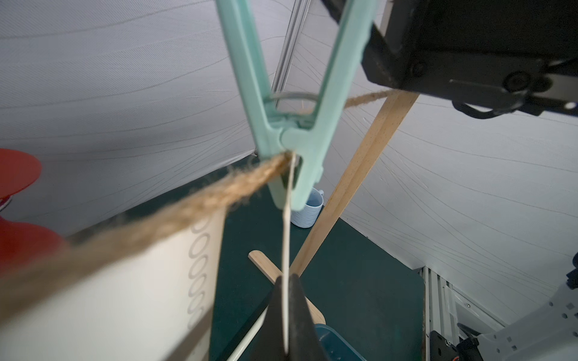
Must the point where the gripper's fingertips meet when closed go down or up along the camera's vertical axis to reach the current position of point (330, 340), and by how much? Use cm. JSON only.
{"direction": "down", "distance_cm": 24.0}

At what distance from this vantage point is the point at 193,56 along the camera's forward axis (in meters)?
0.421

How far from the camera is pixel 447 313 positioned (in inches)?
22.16

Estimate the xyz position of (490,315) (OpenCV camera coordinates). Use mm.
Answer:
(620, 400, 612)

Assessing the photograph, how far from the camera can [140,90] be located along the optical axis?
373 mm

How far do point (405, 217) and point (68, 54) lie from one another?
83.6 cm

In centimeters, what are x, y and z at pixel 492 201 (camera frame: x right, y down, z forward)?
(53.7, 6.5, 52.4)

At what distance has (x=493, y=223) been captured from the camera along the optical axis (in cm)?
53.9

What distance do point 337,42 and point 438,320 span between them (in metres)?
0.732

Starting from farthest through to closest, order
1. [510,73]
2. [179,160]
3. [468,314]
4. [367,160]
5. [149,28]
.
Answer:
[468,314]
[179,160]
[149,28]
[367,160]
[510,73]

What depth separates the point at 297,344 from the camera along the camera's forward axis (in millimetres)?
60

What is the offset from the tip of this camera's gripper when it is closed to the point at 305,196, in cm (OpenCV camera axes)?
(0.9, -4.1, -0.2)

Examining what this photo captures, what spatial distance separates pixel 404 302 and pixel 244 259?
1.456 ft

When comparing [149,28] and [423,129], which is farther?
[423,129]

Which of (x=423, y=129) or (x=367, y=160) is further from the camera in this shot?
(x=423, y=129)

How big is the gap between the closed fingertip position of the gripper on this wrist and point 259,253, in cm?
43.6

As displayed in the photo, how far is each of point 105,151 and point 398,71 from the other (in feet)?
1.592

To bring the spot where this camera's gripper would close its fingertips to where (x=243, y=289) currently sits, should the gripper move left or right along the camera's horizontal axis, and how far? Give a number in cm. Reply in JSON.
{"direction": "left", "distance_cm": 9.5}

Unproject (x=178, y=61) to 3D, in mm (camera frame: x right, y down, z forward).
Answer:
(-215, -211, 400)

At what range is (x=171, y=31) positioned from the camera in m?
0.362

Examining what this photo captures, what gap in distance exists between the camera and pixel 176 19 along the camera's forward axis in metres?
0.359

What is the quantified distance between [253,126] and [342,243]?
2.043 ft

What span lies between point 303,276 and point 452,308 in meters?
0.460

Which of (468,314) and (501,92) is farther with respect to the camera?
(468,314)

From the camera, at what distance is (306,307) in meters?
0.074

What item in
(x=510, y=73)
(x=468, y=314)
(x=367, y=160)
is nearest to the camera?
(x=510, y=73)

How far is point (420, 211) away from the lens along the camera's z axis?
0.628 metres
